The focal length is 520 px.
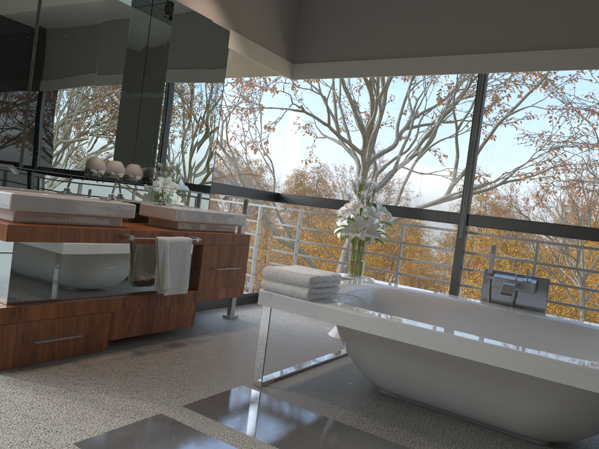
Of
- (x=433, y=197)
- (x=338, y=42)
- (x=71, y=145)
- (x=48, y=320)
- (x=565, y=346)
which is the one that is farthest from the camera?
(x=433, y=197)

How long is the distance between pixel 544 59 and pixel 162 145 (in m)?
2.85

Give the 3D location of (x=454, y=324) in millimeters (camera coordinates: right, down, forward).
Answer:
(984, 665, 3286)

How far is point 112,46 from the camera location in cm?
357

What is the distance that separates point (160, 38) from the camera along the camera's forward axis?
3741 millimetres

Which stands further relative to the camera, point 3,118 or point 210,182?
point 210,182

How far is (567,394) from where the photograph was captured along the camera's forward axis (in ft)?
7.15

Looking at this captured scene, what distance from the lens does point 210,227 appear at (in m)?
3.76

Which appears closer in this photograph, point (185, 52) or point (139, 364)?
point (139, 364)

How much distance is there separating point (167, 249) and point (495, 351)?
1951mm

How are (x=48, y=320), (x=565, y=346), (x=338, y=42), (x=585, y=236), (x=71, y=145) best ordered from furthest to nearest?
(x=338, y=42), (x=585, y=236), (x=71, y=145), (x=565, y=346), (x=48, y=320)

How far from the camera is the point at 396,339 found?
233 cm

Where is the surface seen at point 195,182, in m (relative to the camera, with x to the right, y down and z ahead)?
(-0.82, -0.29, 4.08)

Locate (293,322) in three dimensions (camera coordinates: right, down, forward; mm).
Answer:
(-52, 867, 4359)

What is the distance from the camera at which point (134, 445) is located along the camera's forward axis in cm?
193

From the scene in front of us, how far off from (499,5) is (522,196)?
7.22 feet

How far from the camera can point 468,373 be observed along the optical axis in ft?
7.85

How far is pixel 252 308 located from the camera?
15.5ft

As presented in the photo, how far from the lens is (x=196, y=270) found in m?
3.59

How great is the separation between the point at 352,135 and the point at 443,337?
517cm

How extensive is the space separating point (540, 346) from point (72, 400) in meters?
2.50

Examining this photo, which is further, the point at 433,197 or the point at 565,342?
the point at 433,197

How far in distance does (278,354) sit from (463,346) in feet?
4.87
